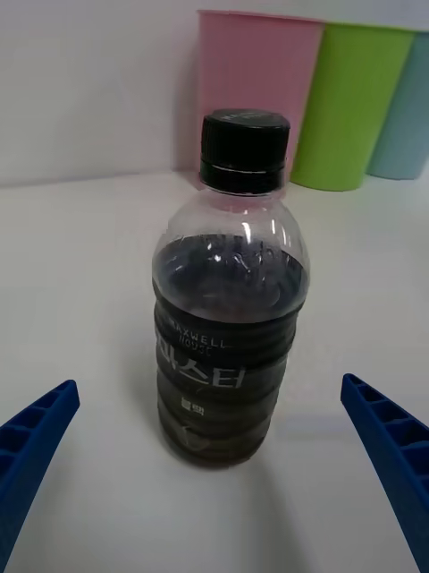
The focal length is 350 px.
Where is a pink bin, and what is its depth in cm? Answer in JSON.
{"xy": [256, 89], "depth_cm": 42.7}
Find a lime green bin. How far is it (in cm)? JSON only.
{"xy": [363, 108], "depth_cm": 51.0}
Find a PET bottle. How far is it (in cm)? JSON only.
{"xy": [230, 304], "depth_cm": 13.1}
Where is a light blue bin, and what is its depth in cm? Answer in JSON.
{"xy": [401, 115], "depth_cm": 58.4}
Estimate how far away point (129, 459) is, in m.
0.203
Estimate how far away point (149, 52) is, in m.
0.495
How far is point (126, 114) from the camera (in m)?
0.529
